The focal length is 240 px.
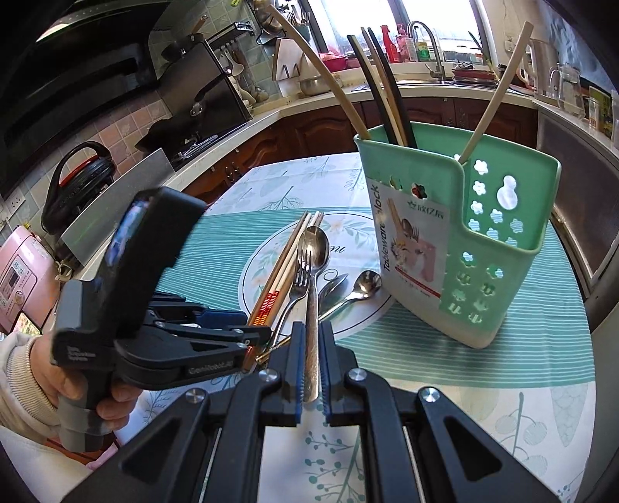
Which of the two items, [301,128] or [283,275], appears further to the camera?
[301,128]

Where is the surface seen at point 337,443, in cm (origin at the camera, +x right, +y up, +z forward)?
(1.9, -12.8, 13.8)

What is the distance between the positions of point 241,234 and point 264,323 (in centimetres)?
22.0

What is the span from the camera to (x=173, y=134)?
0.66 metres

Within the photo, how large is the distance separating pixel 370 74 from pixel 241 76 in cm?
119.4

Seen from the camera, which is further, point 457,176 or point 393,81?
point 393,81

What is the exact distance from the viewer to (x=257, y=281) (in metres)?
0.30

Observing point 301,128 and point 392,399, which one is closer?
point 392,399

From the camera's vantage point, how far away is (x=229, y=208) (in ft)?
1.61

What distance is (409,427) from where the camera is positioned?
0.203 ft

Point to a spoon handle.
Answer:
[310,341]

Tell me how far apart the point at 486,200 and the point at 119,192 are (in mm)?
671

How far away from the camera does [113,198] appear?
406 millimetres

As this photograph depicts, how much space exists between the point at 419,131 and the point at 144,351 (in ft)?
0.73

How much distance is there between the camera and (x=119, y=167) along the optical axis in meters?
0.71

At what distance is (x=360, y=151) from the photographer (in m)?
0.14

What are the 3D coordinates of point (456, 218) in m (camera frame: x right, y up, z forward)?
(0.074, 0.025, 0.103)

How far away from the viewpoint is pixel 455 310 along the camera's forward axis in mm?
143
